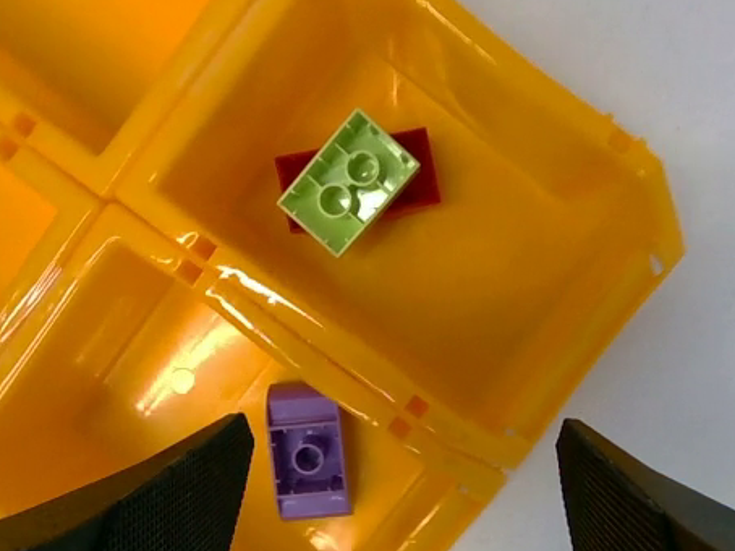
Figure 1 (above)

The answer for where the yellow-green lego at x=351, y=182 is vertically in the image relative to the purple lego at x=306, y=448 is up.
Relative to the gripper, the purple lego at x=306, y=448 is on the left.
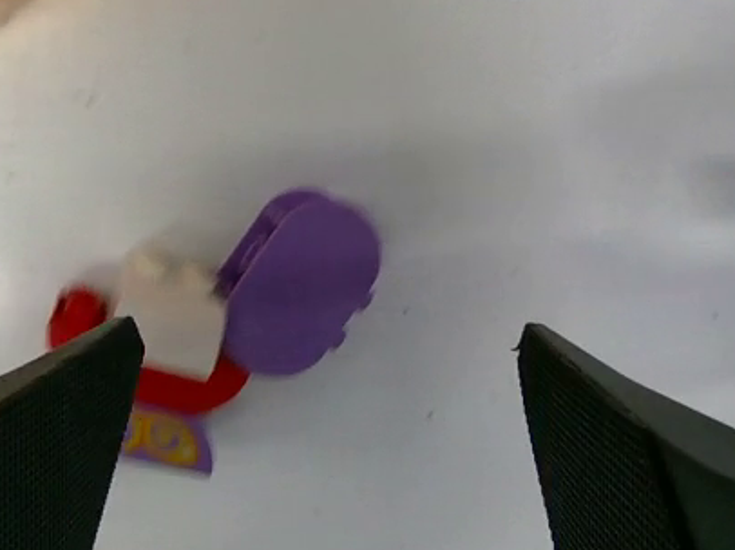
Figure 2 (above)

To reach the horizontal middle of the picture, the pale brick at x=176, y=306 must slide right.
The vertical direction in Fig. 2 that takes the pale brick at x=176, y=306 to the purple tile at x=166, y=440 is down.
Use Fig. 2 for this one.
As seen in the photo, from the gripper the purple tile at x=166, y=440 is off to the left.
